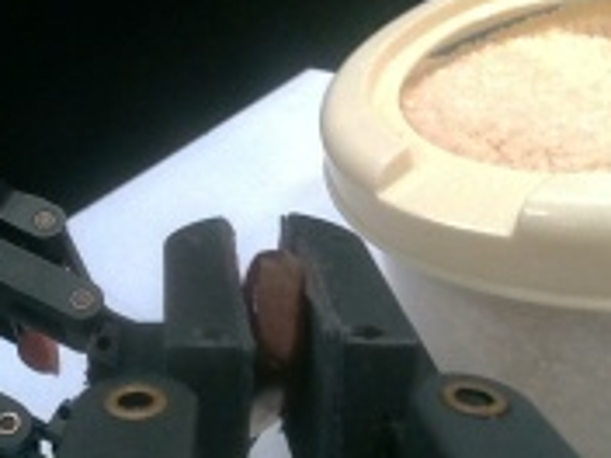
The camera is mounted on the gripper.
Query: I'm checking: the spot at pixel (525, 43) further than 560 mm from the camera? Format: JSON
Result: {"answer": false}
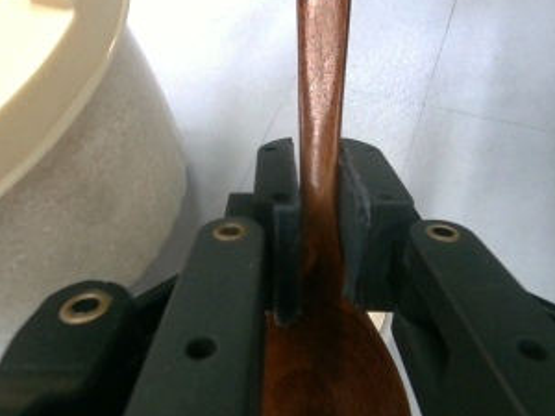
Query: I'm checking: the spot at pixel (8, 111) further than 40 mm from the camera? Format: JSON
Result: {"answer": true}
